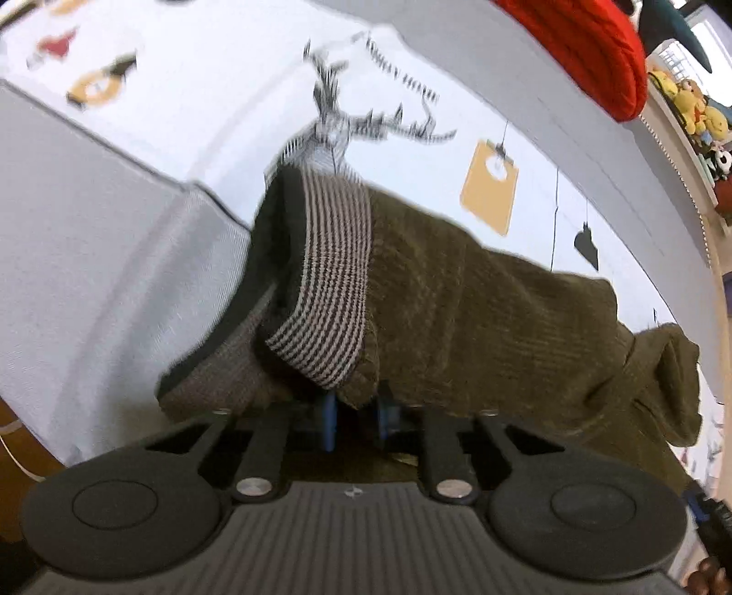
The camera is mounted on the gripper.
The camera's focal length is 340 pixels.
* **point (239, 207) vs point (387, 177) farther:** Point (387, 177).
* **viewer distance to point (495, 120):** 34.2 cm.
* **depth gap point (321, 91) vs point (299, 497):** 19.5 cm.
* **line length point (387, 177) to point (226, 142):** 12.7 cm.
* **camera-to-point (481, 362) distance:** 16.3 cm.
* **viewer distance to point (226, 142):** 21.2 cm.
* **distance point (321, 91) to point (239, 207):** 14.0 cm.
